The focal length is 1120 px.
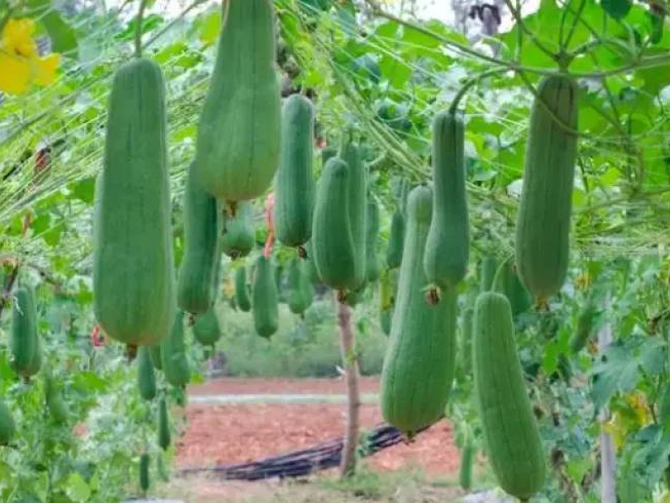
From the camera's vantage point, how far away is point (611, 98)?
7.99ft

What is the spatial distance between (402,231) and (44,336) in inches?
152

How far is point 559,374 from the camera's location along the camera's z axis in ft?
19.9

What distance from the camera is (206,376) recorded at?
19293mm

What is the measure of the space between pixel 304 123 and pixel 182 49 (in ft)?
3.05

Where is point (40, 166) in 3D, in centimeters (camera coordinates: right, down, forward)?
(-92, -26, 349)

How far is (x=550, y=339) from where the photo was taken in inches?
237

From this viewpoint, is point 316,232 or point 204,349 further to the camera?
point 204,349

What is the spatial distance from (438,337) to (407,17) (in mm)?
1093

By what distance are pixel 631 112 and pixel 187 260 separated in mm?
1085

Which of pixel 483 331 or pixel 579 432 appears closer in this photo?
pixel 483 331

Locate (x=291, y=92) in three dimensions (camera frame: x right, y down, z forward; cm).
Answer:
(-12, -45, 319)

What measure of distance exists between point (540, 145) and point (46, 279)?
4441 millimetres

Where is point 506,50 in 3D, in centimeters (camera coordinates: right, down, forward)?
(42, -49, 273)

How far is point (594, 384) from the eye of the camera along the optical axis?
3.52 metres

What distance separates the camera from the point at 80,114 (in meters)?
3.39

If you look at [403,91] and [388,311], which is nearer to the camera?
[403,91]

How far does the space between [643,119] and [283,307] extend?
20.3 metres

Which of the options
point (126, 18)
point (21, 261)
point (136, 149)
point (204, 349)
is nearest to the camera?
point (136, 149)

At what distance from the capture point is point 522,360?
6.08m

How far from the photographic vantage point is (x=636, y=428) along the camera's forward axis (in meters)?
4.52

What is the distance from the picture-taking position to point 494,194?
331cm

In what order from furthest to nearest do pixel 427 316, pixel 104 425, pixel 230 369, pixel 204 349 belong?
pixel 230 369 > pixel 204 349 > pixel 104 425 > pixel 427 316
